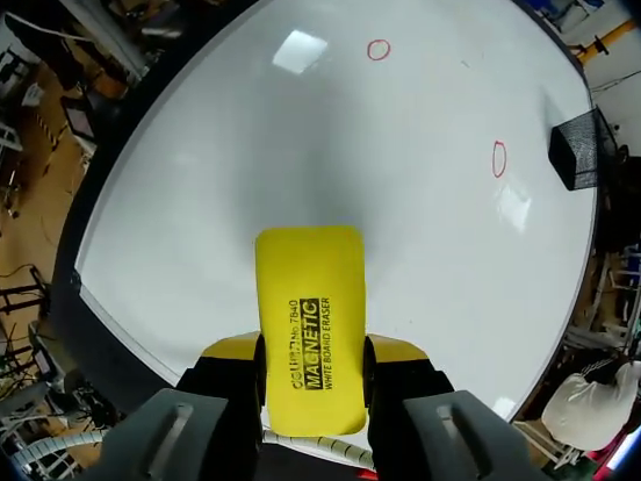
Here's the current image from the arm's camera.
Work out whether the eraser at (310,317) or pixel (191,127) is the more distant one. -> pixel (191,127)
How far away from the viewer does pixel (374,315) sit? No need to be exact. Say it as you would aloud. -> nineteen centimetres
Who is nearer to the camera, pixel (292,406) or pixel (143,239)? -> pixel (292,406)
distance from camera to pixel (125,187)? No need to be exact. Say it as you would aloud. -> seventeen centimetres
